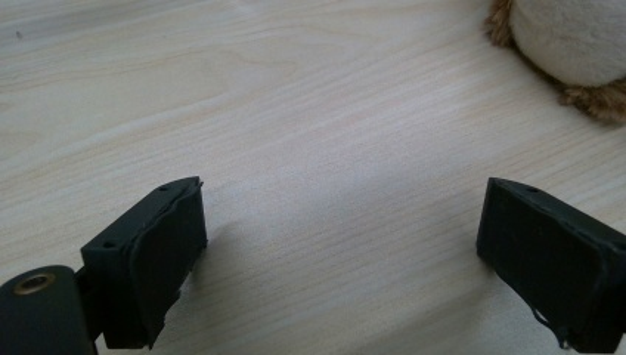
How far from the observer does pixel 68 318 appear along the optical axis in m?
0.048

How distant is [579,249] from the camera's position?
0.060 meters

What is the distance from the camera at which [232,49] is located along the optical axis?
5.66 inches

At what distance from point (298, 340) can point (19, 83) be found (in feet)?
0.516

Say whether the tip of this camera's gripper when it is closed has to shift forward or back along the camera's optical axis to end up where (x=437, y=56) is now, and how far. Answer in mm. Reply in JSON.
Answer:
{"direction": "forward", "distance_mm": 25}

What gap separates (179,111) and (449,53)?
0.383 feet

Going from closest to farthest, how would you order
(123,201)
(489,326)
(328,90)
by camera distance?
(489,326)
(123,201)
(328,90)

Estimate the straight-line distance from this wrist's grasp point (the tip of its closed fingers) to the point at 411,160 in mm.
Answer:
29

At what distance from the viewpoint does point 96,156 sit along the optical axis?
0.119 meters

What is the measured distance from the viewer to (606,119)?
12.1 centimetres

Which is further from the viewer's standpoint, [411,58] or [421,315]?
[411,58]

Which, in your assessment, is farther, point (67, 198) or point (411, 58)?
point (411, 58)

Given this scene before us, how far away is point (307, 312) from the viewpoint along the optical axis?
9.1cm

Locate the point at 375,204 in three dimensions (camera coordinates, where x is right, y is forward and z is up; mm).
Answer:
(21, 107, -9)

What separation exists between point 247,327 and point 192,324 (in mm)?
16

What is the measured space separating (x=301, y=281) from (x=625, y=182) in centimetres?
11.4

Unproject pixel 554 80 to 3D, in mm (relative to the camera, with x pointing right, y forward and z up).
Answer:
(99, 130, 40)

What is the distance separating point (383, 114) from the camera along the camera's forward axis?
0.124 m

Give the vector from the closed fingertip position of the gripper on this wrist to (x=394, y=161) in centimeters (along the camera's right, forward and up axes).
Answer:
(2.0, 0.1, 1.3)

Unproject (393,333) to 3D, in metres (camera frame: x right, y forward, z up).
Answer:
(0.022, 0.088, -0.043)

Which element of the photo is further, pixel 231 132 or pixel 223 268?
pixel 231 132

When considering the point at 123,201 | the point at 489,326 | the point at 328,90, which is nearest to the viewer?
the point at 489,326

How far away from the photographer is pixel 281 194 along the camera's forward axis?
0.109 meters

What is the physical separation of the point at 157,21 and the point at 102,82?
0.137ft

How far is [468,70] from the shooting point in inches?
5.29

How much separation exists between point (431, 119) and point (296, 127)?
2.05 inches

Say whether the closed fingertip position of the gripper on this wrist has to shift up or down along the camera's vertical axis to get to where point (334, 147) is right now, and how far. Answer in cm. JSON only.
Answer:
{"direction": "up", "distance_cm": 1.9}
